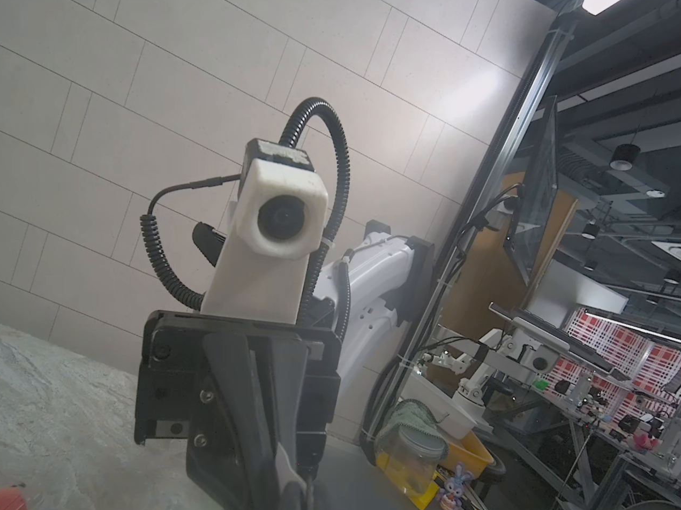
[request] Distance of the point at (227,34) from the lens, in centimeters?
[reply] 64.2
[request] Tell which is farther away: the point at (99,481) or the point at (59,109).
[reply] point at (59,109)
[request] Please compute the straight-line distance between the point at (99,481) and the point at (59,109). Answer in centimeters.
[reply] 57.9
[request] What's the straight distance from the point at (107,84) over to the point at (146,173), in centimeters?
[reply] 14.9
